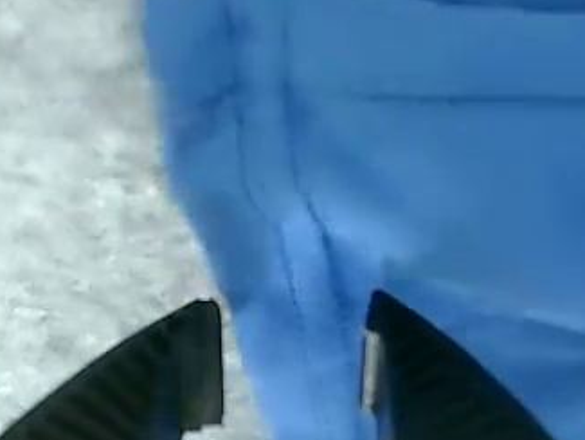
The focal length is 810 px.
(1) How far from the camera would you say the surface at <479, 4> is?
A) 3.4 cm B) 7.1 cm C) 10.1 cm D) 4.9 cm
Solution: C)
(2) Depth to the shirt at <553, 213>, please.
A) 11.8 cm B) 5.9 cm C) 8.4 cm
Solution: A)
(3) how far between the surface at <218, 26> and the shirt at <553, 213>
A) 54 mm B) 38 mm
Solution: A)
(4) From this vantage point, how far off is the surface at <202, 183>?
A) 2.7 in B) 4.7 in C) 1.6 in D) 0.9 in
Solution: B)
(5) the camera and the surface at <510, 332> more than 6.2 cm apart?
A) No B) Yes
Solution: B)
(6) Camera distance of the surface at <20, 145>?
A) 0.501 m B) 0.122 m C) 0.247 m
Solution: B)
